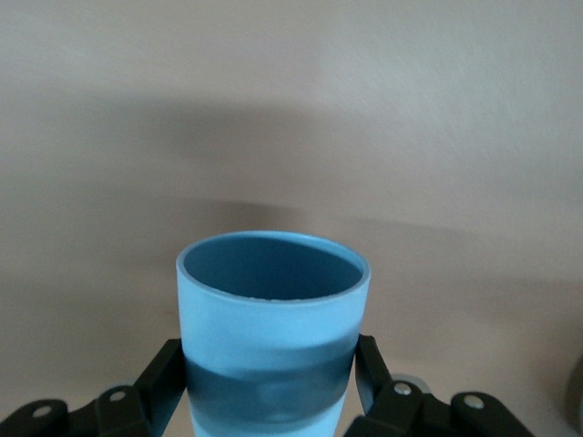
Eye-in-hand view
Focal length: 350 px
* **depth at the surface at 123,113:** 0.24 m.
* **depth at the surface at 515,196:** 0.24 m.
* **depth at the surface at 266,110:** 0.23 m.
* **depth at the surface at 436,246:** 0.25 m.
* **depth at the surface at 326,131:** 0.23 m.
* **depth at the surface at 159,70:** 0.23 m.
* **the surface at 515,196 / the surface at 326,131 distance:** 0.14 m.
